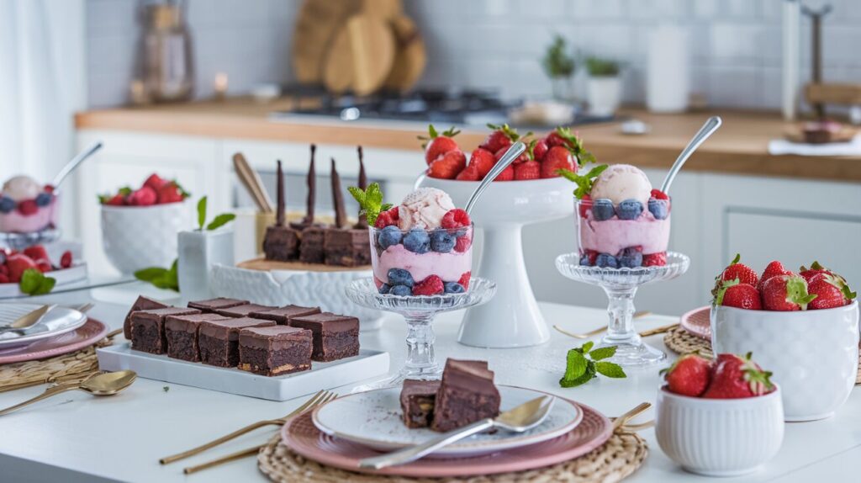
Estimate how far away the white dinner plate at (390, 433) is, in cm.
166.3
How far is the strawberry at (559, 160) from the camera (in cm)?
205.3
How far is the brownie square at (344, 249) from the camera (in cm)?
216.9
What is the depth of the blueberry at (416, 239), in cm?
182.7
